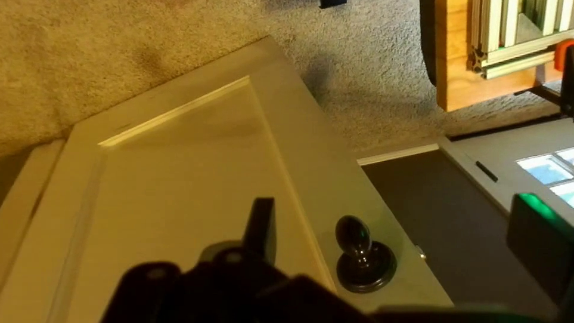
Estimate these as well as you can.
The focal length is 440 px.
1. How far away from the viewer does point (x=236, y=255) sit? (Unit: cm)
~11.6 cm
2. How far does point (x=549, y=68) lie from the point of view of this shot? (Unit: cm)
~57.9 cm
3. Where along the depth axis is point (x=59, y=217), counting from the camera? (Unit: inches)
~36.3 in
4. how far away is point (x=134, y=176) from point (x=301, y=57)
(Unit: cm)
~61.5 cm
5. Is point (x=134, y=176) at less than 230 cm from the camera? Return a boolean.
True
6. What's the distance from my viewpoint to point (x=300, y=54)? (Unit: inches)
~52.0 in
